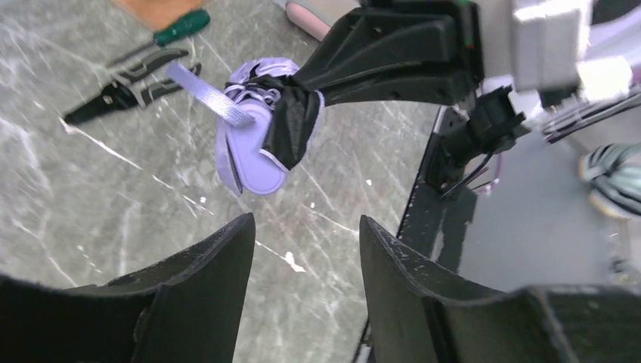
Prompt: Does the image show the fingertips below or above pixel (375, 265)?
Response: above

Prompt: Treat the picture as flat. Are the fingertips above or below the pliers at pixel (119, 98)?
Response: below

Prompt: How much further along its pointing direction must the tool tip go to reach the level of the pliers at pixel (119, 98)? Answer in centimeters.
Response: 23.8

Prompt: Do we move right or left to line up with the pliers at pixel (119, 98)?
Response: left

